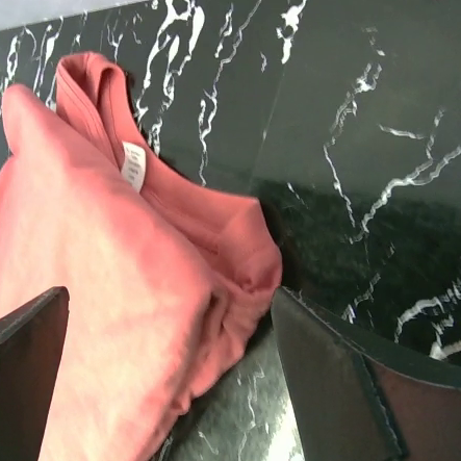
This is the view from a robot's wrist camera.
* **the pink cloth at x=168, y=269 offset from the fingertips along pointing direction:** 21 mm.
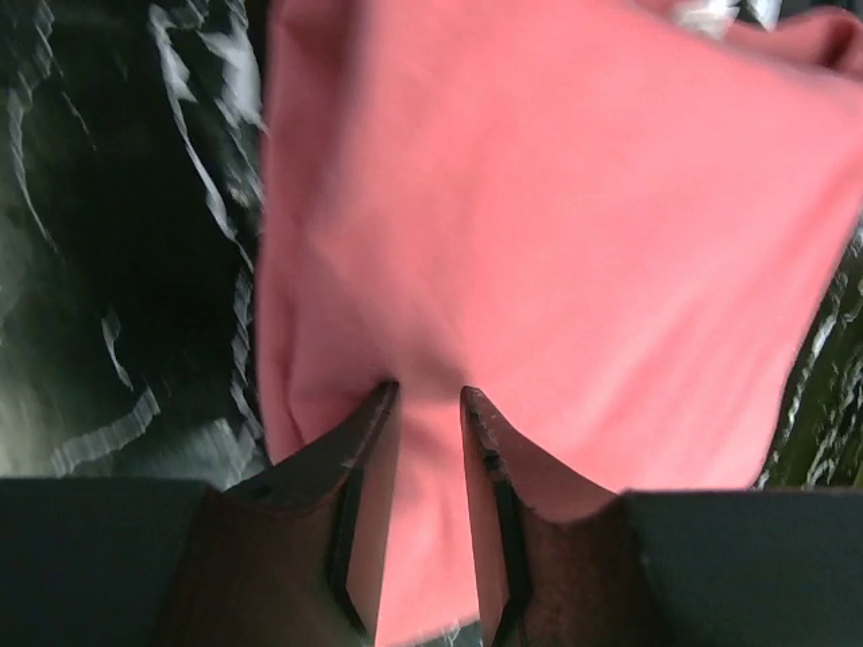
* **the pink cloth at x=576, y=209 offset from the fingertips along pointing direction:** 53 mm.
